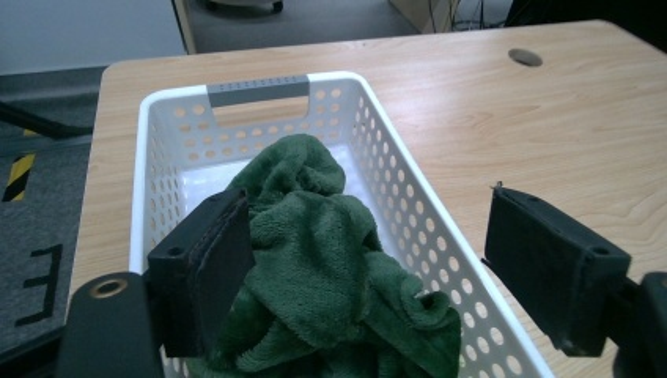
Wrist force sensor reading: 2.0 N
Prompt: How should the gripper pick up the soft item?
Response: Pinch a raised fold firmly and lift slowly so that it doesn't snag on the container.

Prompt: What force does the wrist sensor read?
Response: The wrist sensor reads 2.0 N.

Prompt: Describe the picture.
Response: A gripper with two black fingers is over a white plastic basket holding a crumpled green towel on a wooden table.

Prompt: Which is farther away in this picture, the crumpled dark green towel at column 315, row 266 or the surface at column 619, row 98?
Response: The surface at column 619, row 98

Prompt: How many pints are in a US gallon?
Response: Eight pints

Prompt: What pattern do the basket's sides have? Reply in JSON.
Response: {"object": "basket", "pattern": "rows of round holes"}

